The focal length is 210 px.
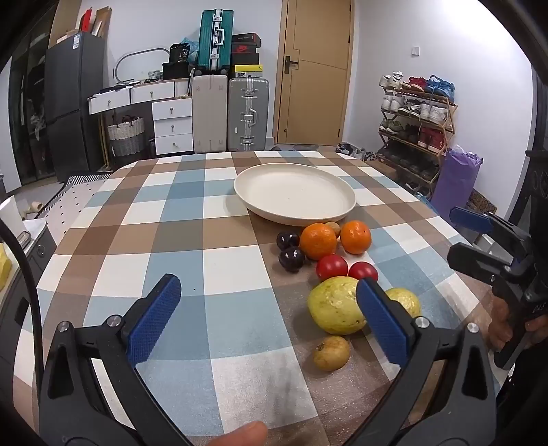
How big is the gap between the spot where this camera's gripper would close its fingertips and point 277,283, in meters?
0.080

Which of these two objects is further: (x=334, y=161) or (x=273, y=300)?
(x=334, y=161)

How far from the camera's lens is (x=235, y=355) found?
136mm

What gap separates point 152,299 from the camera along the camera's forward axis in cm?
8.1

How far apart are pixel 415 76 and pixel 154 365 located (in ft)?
7.384

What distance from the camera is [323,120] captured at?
233.9 centimetres

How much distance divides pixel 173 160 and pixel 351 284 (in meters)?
0.492

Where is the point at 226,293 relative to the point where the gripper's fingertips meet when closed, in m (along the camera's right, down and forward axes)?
(-0.039, 0.040, 0.057)

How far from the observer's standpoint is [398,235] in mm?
281

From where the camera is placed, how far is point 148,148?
1.663 metres

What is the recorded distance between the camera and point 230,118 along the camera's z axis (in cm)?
163.1

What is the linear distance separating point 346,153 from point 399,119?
0.790 metres

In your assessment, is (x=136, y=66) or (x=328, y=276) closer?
(x=328, y=276)

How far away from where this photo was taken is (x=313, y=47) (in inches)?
70.13

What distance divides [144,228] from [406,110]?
68.54 inches

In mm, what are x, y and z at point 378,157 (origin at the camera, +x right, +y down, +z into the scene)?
(994, -511, 1670)

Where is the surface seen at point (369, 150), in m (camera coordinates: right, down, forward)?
(1.148, -0.724, 2.119)

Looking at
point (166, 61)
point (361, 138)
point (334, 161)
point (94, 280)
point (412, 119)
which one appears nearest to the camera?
point (94, 280)

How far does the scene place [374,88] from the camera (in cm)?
179.3

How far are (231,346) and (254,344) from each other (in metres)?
0.019

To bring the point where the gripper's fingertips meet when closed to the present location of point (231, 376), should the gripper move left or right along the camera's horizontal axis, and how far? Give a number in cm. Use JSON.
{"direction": "left", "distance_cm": 2.7}

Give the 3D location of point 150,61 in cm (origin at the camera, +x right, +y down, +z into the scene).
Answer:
(-114.7, -148.9, 140.7)

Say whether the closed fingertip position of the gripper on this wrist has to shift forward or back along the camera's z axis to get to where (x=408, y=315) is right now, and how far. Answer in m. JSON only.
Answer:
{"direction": "back", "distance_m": 0.062}

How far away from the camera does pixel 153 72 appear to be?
4.628 ft

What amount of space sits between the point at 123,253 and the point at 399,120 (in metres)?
2.015

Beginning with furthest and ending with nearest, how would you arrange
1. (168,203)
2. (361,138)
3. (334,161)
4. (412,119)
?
(361,138)
(412,119)
(334,161)
(168,203)
